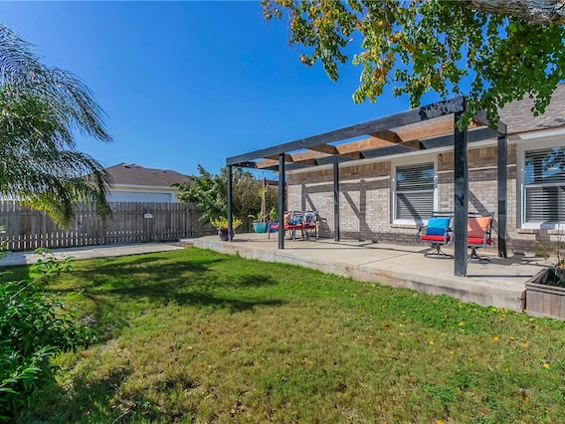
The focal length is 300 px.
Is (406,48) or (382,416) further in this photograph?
(406,48)

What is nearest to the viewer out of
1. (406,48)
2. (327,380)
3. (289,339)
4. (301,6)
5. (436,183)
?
(327,380)

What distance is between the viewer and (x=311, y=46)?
6479 mm

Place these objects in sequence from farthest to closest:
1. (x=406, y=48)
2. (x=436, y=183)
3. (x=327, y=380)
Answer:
(x=436, y=183) → (x=406, y=48) → (x=327, y=380)

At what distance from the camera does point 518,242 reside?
6807mm

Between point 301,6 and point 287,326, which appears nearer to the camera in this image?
point 287,326

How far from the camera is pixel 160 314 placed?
415 cm

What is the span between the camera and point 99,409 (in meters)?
2.22

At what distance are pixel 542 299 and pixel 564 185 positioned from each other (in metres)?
4.18

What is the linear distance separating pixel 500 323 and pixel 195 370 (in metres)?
3.47

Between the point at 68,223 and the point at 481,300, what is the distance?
8703mm

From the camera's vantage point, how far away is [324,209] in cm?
1129

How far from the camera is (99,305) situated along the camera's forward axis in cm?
462

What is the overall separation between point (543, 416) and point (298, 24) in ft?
22.6

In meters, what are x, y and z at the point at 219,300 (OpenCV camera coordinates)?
(-0.96, 1.36, 4.70)

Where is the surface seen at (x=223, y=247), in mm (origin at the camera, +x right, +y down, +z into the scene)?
(-1835, 1105, 9529)

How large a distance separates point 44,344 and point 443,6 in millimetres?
5817

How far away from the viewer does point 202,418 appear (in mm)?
2096

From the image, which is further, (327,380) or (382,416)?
(327,380)

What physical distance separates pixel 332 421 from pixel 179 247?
33.6 ft

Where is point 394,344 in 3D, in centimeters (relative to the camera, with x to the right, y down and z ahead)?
(116, 137, 307)

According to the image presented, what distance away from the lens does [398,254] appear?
6972 mm

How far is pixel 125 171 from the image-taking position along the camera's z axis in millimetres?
20410
